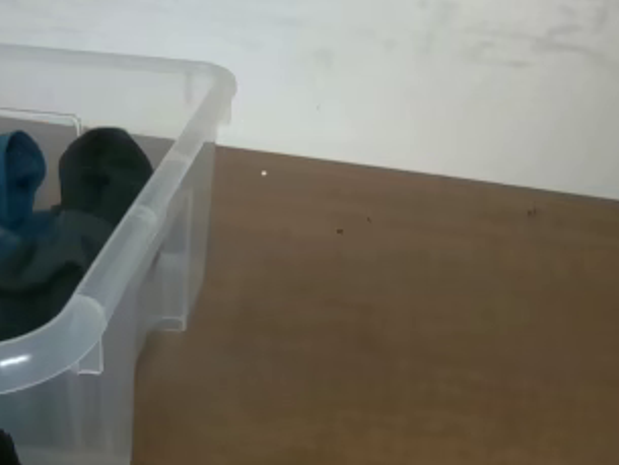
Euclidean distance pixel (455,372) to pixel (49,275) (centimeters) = 23.2
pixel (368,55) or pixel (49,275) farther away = pixel (368,55)
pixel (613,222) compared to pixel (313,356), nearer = pixel (313,356)
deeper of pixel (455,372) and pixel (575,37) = pixel (575,37)
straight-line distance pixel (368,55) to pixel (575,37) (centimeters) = 17.7
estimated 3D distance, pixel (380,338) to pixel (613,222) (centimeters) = 28.5
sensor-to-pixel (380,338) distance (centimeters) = 40.6
